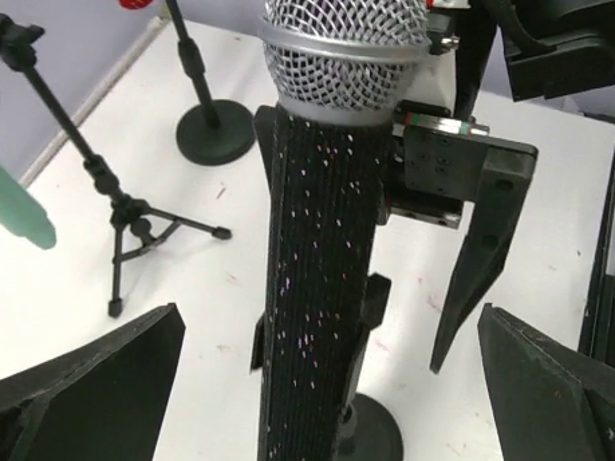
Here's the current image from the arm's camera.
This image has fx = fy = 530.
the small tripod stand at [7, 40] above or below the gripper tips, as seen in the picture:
above
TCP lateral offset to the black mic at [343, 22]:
right by 4 mm
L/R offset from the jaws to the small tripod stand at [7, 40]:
left by 230 mm
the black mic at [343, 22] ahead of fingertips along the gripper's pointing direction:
58 mm
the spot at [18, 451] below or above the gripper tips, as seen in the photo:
below
